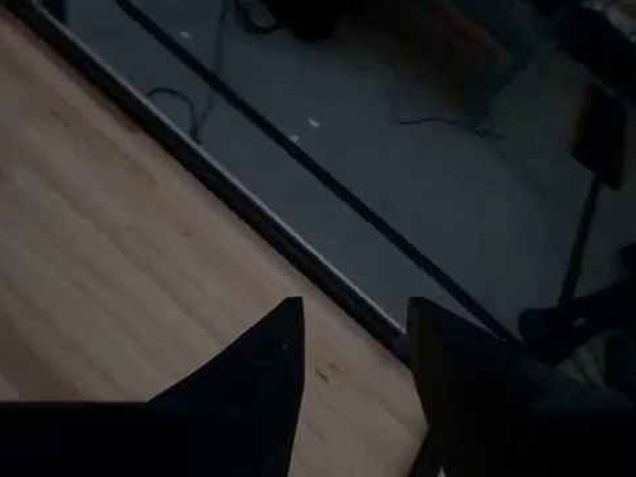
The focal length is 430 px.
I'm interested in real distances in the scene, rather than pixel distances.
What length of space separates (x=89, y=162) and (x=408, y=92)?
2.32 meters

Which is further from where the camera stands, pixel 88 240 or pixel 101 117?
pixel 101 117

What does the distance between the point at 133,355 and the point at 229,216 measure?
194 millimetres

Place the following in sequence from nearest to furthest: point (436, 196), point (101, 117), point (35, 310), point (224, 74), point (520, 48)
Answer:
1. point (35, 310)
2. point (101, 117)
3. point (224, 74)
4. point (436, 196)
5. point (520, 48)

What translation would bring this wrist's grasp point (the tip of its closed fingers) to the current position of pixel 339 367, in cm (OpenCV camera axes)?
(1.3, 12.3, 36.5)

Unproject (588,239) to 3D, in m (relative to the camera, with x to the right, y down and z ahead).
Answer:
(1.592, 0.004, 2.511)

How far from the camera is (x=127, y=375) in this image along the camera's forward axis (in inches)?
15.14

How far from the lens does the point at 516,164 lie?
2603 millimetres

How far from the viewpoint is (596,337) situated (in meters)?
1.95

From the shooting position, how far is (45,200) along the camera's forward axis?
1.440 feet

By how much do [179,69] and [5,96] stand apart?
1.53 m

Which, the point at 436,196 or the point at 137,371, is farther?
the point at 436,196

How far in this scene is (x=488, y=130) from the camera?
2690 mm

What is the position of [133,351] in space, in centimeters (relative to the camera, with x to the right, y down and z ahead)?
(-17.1, 10.5, 39.7)

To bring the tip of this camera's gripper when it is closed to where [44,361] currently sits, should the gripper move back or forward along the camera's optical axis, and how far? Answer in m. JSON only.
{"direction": "forward", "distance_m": 0.255}

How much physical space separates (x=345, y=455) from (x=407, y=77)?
252.9cm

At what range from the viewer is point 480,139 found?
8.499 feet

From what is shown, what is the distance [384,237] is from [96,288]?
1.50 m

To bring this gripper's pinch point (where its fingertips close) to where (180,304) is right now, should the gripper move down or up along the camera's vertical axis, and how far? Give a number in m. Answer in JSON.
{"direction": "down", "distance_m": 0.048}

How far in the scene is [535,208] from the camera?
2445 mm

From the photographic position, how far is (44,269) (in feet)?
1.32

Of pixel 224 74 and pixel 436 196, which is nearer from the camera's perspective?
pixel 224 74

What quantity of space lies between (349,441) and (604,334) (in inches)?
78.30

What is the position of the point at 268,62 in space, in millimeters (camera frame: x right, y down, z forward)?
(-248, -875, 2148)

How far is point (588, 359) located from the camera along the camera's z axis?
6.307 feet

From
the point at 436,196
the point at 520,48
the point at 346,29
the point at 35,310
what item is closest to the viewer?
the point at 35,310

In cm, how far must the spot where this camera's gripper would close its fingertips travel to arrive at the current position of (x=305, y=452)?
35.6
